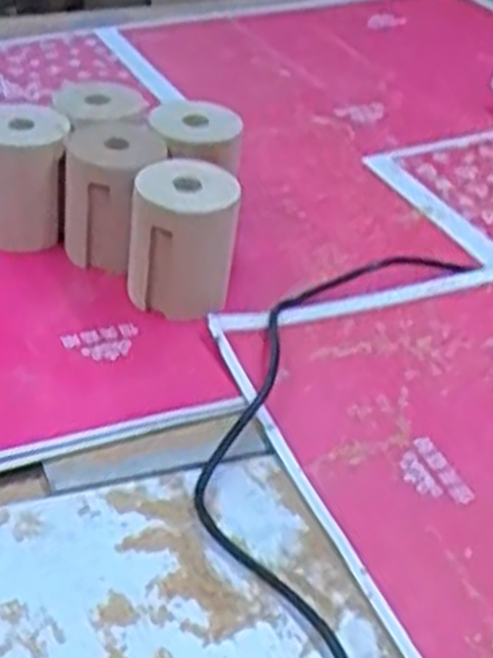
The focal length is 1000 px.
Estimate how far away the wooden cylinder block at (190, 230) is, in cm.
77.4
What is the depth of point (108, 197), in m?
0.78
